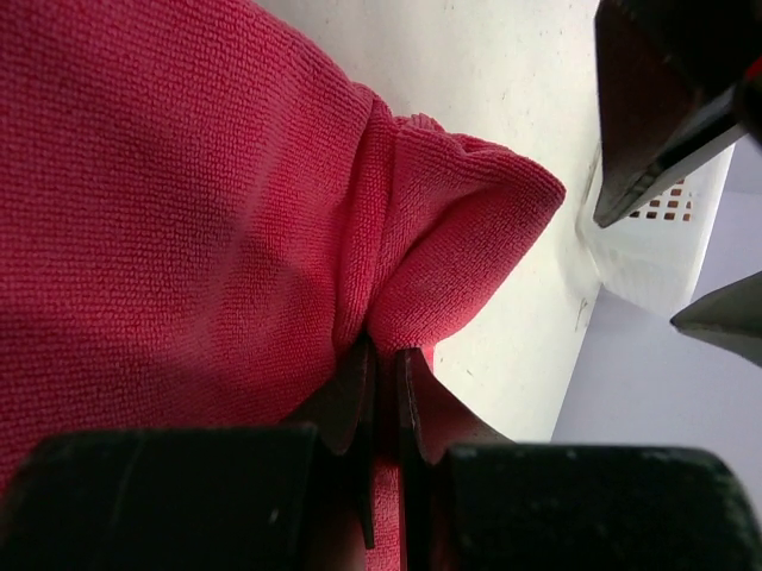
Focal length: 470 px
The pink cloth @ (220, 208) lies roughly 0.072m from the fingertips.
